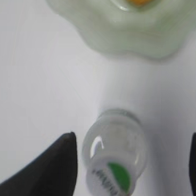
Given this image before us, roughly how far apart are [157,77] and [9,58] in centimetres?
19.1

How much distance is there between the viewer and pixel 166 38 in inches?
11.59

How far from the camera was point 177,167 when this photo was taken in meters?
0.329

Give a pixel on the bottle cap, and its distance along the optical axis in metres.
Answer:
(111, 181), 0.165 metres

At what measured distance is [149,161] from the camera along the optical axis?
33.3 cm

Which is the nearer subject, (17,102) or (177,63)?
(177,63)

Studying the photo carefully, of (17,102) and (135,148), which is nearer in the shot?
(135,148)

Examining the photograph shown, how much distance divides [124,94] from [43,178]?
10.01 inches

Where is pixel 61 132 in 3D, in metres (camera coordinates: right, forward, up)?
(-0.046, 0.346, -0.044)

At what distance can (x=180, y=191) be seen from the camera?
0.331m

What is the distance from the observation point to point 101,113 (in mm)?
338

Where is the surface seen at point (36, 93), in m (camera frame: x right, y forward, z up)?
(-0.079, 0.347, 0.007)

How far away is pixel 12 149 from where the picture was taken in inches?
13.98

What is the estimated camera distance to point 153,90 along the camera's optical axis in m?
0.327

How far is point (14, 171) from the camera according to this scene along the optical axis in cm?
35.6

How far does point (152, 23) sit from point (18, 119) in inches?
8.27

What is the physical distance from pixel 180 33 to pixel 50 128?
0.200 m

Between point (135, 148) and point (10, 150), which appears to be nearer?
point (135, 148)
